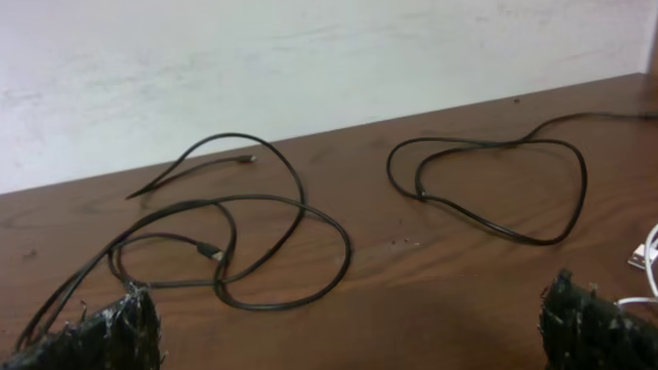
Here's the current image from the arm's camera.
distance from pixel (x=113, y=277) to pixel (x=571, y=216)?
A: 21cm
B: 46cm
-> B
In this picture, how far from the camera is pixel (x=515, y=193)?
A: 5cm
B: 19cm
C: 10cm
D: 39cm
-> D
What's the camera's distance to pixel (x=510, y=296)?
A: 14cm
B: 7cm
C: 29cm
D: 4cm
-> C
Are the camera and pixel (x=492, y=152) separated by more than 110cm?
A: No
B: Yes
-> A
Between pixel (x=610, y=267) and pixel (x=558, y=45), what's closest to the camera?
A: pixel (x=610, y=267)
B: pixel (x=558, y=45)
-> A
